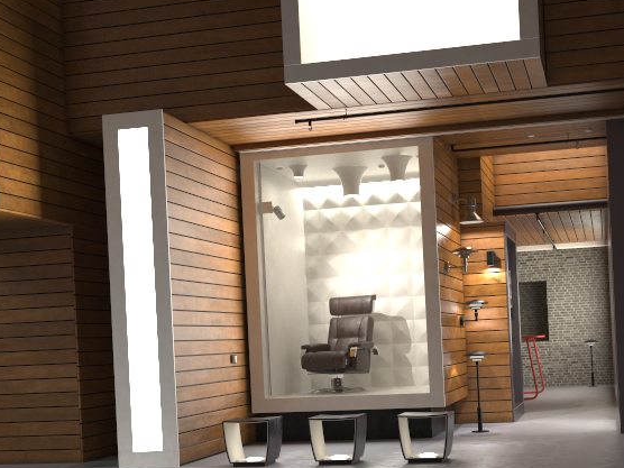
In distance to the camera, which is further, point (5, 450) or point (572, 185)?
point (572, 185)

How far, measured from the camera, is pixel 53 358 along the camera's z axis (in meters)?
9.48

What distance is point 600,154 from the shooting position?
491 inches

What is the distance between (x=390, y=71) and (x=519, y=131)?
2.78 meters

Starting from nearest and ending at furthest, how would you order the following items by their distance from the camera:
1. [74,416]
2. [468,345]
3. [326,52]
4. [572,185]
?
1. [326,52]
2. [74,416]
3. [468,345]
4. [572,185]

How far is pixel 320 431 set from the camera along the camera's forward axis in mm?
8356

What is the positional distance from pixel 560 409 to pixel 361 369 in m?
3.45

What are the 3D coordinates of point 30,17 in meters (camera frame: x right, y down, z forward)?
(-2.46, -1.88, 9.24)

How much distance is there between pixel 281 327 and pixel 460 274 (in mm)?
2147

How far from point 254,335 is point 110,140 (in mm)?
2527

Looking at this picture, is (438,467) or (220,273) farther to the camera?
(220,273)

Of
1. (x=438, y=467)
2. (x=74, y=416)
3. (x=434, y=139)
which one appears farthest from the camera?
(x=434, y=139)

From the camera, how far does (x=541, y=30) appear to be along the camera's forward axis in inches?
317

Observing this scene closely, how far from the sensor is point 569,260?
18690 mm

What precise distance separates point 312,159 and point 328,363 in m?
2.15

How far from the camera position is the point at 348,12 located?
9688 mm

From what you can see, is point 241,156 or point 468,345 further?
point 468,345

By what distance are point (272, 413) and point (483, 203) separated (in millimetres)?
3488

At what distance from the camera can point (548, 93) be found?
8.62 metres

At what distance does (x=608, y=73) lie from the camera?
824 centimetres

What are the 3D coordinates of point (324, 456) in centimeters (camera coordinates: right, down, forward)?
(10, 188, 831)

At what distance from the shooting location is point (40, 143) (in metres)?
9.18

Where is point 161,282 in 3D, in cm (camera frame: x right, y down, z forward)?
(-130, 42, 870)
